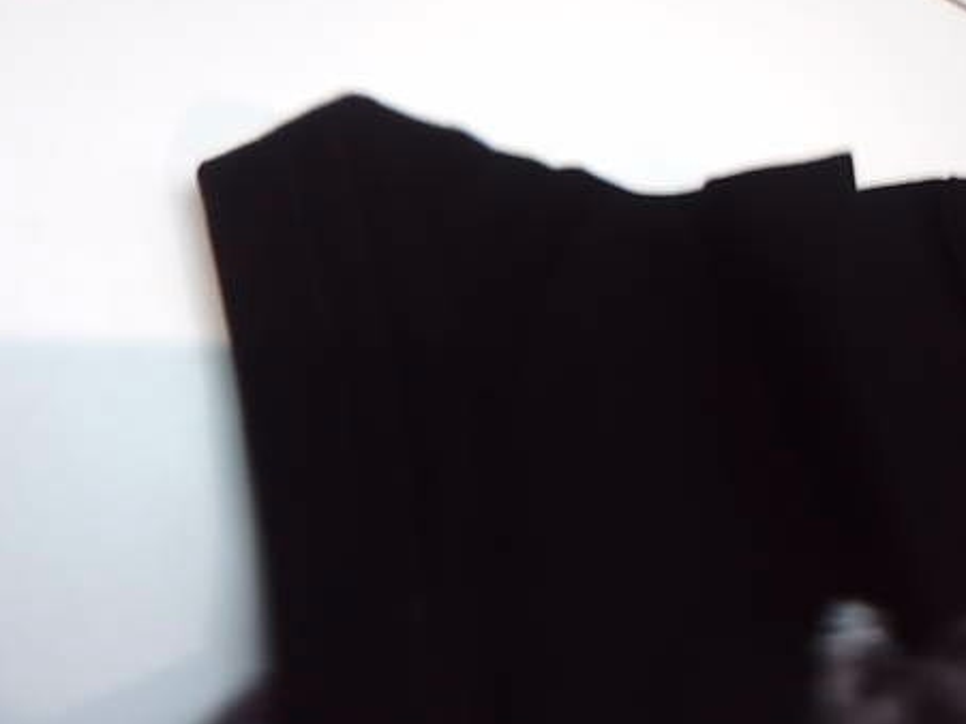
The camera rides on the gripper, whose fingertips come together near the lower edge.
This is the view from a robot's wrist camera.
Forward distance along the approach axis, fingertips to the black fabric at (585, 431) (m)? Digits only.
0.059
